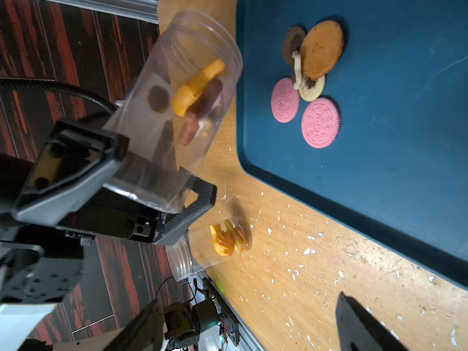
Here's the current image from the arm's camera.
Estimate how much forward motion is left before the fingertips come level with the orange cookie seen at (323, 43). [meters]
about 0.150 m
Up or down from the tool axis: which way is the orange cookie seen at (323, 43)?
up
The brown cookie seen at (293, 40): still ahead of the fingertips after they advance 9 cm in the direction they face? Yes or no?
yes
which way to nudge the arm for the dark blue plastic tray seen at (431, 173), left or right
right
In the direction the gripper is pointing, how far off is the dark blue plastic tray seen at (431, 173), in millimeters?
about 68 mm
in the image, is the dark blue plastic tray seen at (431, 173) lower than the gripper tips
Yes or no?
no
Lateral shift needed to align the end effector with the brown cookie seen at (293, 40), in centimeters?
4.3 cm to the right
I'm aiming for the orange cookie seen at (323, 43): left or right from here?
right
